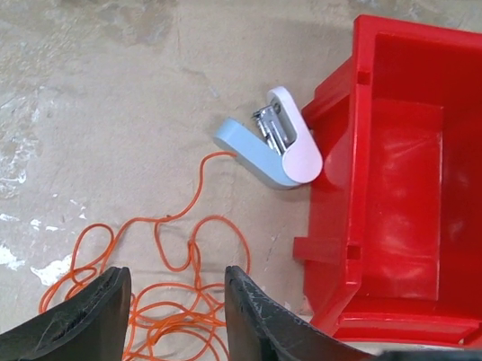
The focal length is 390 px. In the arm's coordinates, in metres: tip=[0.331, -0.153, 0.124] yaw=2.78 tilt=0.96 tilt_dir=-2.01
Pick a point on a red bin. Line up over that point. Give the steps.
Red bin: pixel (427, 250)
Spot straight below the gripper: (164, 267)
Error right in the image ≈ 0.188 m
Error up in the image ≈ 0.012 m
Image right, in the arm's axes = (cos(yaw), sin(yaw)) = (cos(2.78), sin(2.78)) = (-0.935, 0.354)
Image up, in the arm's axes = (-sin(yaw), cos(yaw)) = (-0.354, -0.935)
Move = error right * image right + error up * image up = 0.188 * (-0.935, 0.354) + 0.012 * (-0.354, -0.935) = (-0.180, 0.055) m
New position = tip + move = (0.331, -0.153) + (-0.180, 0.055) = (0.151, -0.098) m
Distance to move = sqrt((-0.180)^2 + 0.055^2) = 0.188 m
Lined up before the move (within 0.02 m)? 0.188 >= 0.02, so no
